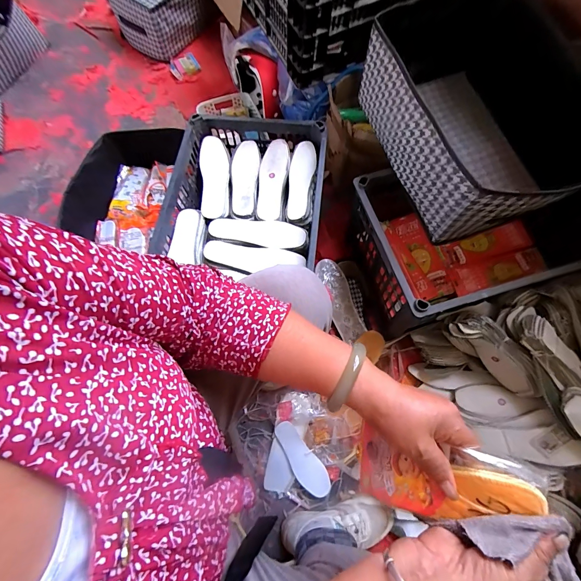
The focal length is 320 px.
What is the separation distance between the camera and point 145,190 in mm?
1005

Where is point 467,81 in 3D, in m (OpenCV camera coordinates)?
(0.419, -0.494, 0.749)

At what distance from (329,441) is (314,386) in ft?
1.674

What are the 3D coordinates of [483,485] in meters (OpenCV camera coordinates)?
(0.167, 0.169, 0.274)

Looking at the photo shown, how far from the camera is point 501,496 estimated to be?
0.876ft

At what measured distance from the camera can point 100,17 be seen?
1525 millimetres

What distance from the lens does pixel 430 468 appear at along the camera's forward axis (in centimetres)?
28.3

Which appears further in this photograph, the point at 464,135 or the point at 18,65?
the point at 18,65

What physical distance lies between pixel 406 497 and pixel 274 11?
3.305 feet

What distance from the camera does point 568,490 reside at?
2.132 feet

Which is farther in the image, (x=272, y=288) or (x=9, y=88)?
(x=9, y=88)

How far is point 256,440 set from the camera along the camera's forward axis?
2.512 ft

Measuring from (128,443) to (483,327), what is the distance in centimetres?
66.1

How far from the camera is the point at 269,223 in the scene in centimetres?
74.0

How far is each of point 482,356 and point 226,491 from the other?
2.082ft

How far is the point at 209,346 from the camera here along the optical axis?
334 mm

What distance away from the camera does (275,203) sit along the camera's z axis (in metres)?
0.755

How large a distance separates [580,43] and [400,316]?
62.2cm

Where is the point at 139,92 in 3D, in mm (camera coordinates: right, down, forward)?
(-620, -812, 1297)

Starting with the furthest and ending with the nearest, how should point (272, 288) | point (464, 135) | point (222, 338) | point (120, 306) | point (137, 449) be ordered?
1. point (464, 135)
2. point (272, 288)
3. point (222, 338)
4. point (120, 306)
5. point (137, 449)

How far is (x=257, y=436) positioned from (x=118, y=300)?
62.2cm

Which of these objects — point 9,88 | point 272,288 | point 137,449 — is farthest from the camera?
point 9,88
